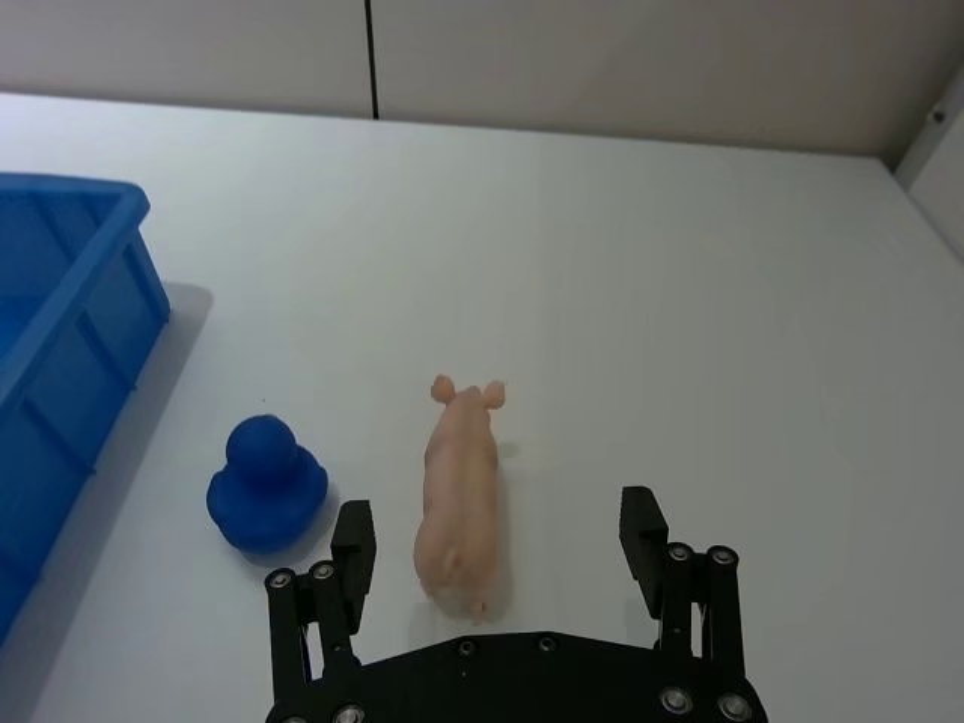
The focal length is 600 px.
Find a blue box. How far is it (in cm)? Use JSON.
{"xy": [61, 347], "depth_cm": 23.2}
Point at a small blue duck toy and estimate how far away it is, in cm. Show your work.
Position in the image: (267, 485)
Opposite edges: (226, 446), (302, 535)
Apparent span = √((302 − 226)² + (535 − 446)²) = 117 px
True span ≈ 4.6 cm
Distance = focal length × true span ÷ apparent span = 600 × 4.6 ÷ 117 = 23.6 cm
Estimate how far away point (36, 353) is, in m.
0.216
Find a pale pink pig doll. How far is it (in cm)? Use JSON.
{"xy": [463, 499], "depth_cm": 22.7}
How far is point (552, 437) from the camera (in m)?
0.290
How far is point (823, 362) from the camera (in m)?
0.334
